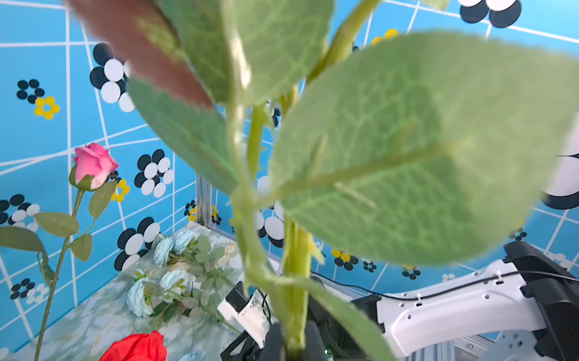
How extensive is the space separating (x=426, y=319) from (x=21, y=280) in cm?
71.0

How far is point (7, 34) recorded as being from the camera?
0.408m

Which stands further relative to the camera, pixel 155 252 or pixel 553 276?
pixel 155 252

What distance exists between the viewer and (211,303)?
2.289 feet

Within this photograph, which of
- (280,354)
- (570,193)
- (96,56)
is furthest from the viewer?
(570,193)

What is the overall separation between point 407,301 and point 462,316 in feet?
0.213

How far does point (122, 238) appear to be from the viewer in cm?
74.0

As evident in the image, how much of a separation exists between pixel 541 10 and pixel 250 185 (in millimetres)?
642

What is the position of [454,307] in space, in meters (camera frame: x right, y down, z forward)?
(0.203, 0.146, 0.353)

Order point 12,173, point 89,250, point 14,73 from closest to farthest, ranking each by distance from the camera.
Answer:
point 89,250 < point 14,73 < point 12,173

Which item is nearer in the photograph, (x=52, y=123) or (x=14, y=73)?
(x=14, y=73)

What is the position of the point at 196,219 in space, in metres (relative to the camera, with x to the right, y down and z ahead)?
(-0.326, 0.127, 1.006)

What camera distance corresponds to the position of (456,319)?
35.1 centimetres

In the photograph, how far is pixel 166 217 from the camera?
87.2 centimetres

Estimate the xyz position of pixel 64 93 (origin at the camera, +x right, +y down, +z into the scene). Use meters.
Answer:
(-0.402, -0.147, 0.504)

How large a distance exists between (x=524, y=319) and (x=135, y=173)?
0.777 m

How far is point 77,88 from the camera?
52.1cm

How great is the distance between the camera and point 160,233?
34.09 inches

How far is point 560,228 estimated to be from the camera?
0.603m

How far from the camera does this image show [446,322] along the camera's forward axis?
355mm

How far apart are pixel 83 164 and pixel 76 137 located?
24.6cm

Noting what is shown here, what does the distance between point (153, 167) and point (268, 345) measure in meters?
0.772

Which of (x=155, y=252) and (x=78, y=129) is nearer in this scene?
(x=78, y=129)
